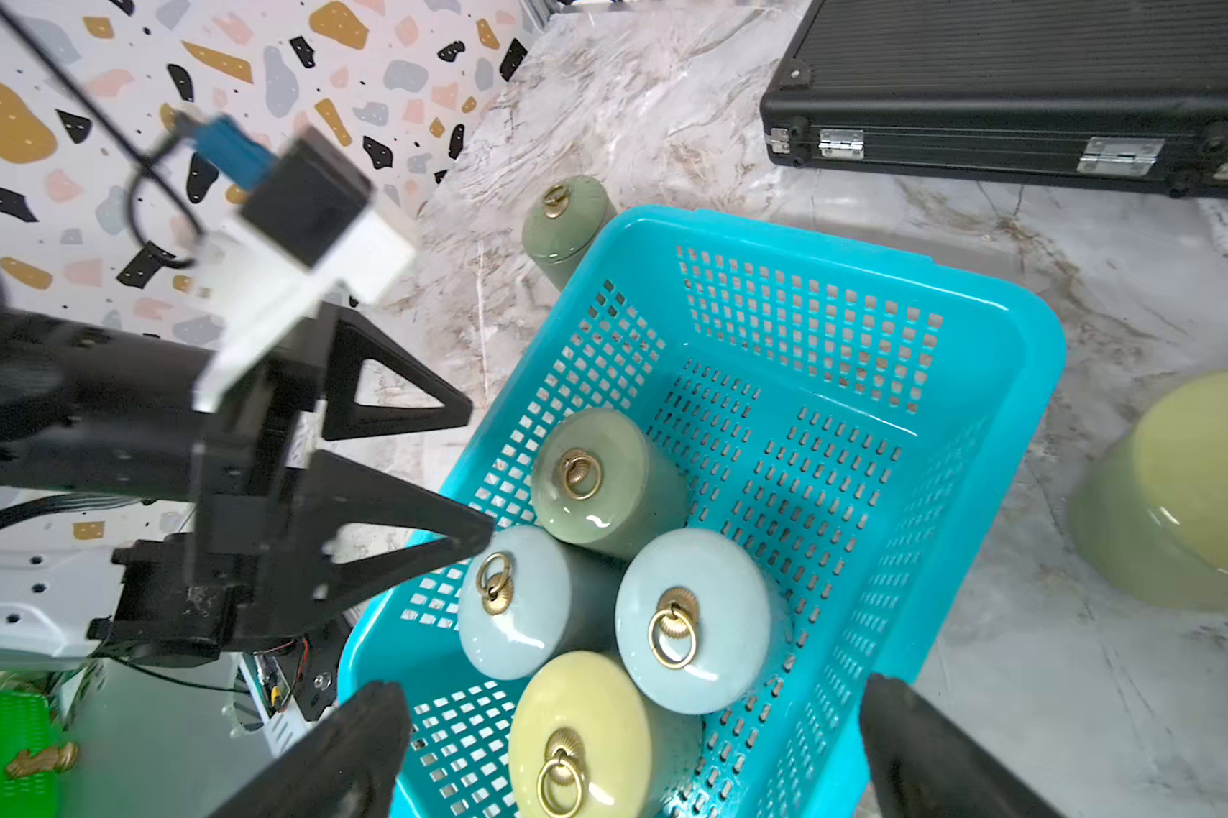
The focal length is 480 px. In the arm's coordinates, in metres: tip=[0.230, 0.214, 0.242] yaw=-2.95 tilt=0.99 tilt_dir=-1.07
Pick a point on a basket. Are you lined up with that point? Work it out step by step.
Basket: pixel (835, 375)
Where the gripper would land if it went straight down: (804, 694)
Offset right in the picture ≈ 0.048 m
Offset up in the picture ≈ 0.173 m
Picture right, in the arm's axes = (cos(yaw), sin(yaw)) = (cos(-2.95), sin(-2.95)) = (-0.982, -0.190)
Picture up, in the arm's axes = (-sin(yaw), cos(yaw)) = (0.190, -0.982)
Move = offset right × picture right + offset up × picture up = 0.048 × (-0.982, -0.190) + 0.173 × (0.190, -0.982) = (-0.014, -0.179) m
New position = tip + move = (0.230, 0.214) + (-0.014, -0.179) = (0.216, 0.035) m
Length of the move = √((-0.014)² + (-0.179)²) = 0.180 m
Lined up (within 0.02 m)? 0.180 ≥ 0.02, so no
